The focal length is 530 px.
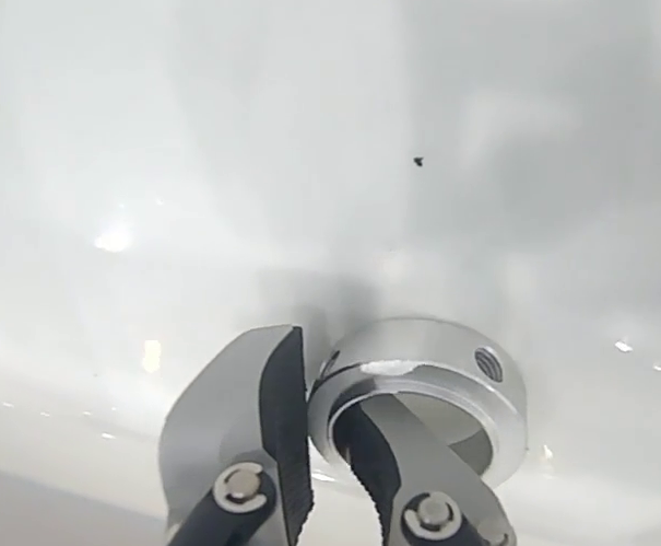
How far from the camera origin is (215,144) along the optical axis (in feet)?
0.320

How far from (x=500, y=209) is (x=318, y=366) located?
53mm

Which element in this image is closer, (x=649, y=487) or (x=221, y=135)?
(x=221, y=135)

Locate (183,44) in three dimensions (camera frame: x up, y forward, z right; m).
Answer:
(0.035, 0.089, -0.023)

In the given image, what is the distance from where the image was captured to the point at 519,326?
0.103m

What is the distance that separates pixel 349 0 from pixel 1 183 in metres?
0.082

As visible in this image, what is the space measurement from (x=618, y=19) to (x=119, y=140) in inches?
3.21

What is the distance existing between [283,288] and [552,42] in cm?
6.3

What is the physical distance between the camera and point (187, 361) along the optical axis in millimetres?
134

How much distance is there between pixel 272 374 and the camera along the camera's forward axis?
4.12 inches

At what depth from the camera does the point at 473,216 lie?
0.093 m

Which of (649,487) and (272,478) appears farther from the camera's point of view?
(649,487)

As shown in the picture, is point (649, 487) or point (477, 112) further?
point (649, 487)

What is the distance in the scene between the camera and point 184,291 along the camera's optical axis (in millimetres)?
120

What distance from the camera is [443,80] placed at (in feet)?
0.272

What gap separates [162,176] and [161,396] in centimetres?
6.9

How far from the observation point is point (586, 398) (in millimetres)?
110

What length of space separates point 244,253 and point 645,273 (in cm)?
7.5

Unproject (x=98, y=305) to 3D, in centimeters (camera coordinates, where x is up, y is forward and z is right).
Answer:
(-0.8, 13.0, -5.7)

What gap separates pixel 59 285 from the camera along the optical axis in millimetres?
128

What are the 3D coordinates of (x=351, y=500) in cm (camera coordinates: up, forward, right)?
(-7.0, 15.3, 0.6)
